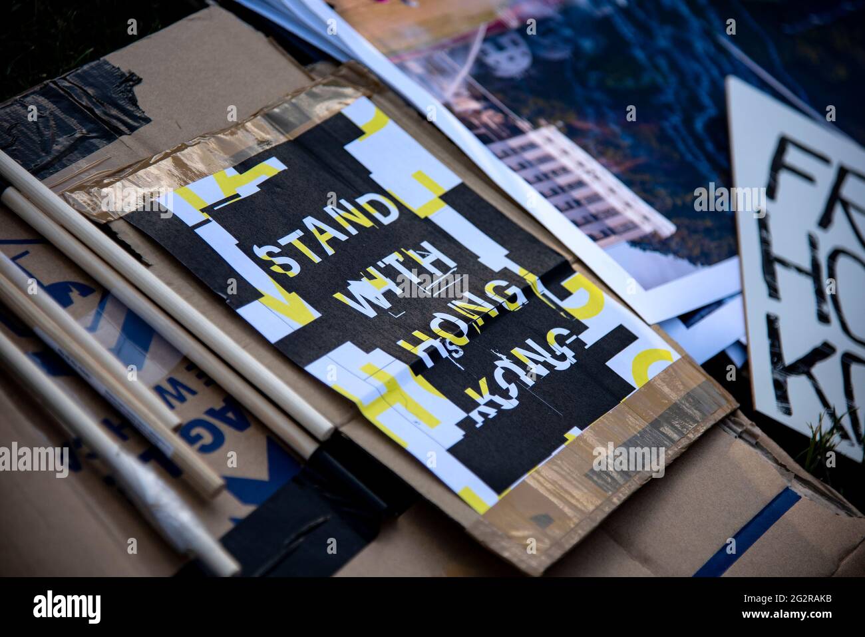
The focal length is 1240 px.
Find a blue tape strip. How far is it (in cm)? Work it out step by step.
Position in the image: (749, 534)
Edge pixels: (694, 576), (795, 492)
Size in the image = sqrt((795 - 694)^2 + (576 - 492)^2) = 131 px
Real size ≈ 9.2 cm
Depth = focal length * real size / size in the image = 1240 * 9.2 / 131 = 87.1 cm
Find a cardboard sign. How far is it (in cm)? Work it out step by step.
Position in the image: (411, 297)
Edge pixels: (199, 180), (601, 414)
Size in the image = sqrt((601 - 199)^2 + (414 - 180)^2) = 465 px
Real size ≈ 33.4 cm
Depth = focal length * real size / size in the image = 1240 * 33.4 / 465 = 89.1 cm
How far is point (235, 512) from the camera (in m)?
0.77
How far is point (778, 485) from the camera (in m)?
0.89
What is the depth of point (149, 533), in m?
0.75
